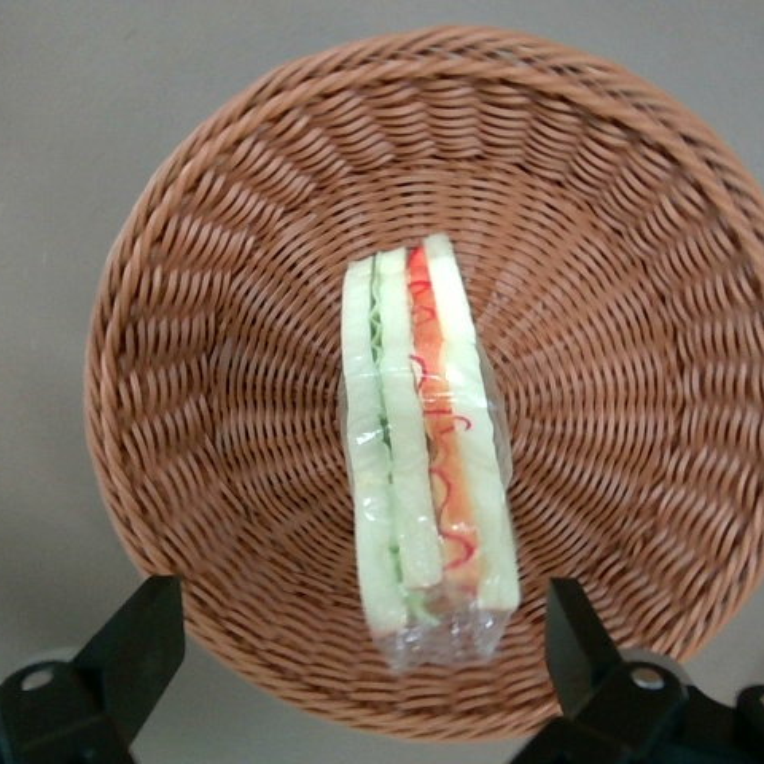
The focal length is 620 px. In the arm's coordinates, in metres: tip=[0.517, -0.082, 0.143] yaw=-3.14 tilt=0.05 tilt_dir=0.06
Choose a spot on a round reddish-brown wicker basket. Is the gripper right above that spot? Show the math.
Round reddish-brown wicker basket: at (650, 319)
Where the gripper would land: (379, 546)
Error right in the image ≈ 0.112 m
Error up in the image ≈ 0.063 m
Image right, in the arm's axes = (cos(yaw), sin(yaw)) = (cos(-3.14), sin(-3.14)) = (-1.000, -0.002)
Image up, in the arm's axes = (-sin(yaw), cos(yaw)) = (0.002, -1.000)
Move = error right × image right + error up × image up = 0.112 × (-1.000, -0.002) + 0.063 × (0.002, -1.000) = (-0.112, -0.063) m
Target = tip + move = (0.517, -0.082) + (-0.112, -0.063) = (0.405, -0.145) m
Distance to move = √((-0.112)² + (-0.063)²) = 0.129 m
Lined up (within 0.02 m)? 0.129 ≥ 0.02, so no
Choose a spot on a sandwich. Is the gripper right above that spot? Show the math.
Sandwich: at (427, 462)
Where the gripper would land: (379, 546)
Error right in the image ≈ 0.014 m
Error up in the image ≈ 0.023 m
Image right, in the arm's axes = (cos(yaw), sin(yaw)) = (cos(-3.14), sin(-3.14)) = (-1.000, -0.002)
Image up, in the arm's axes = (-sin(yaw), cos(yaw)) = (0.002, -1.000)
Move = error right × image right + error up × image up = 0.014 × (-1.000, -0.002) + 0.023 × (0.002, -1.000) = (-0.014, -0.023) m
Target = tip + move = (0.517, -0.082) + (-0.014, -0.023) = (0.503, -0.105) m
Distance to move = √((-0.014)² + (-0.023)²) = 0.027 m
Lined up (within 0.02 m)? 0.027 ≥ 0.02, so no
